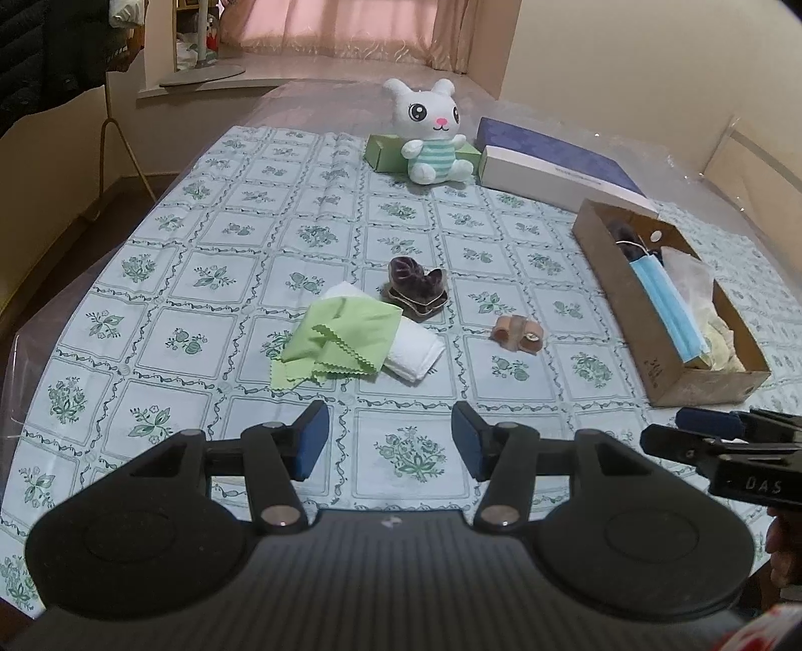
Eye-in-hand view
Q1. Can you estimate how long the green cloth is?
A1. 9.4 centimeters.

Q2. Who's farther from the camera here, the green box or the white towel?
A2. The green box.

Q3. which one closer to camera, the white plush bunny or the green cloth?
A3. The green cloth.

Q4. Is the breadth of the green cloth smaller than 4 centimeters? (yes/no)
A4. No.

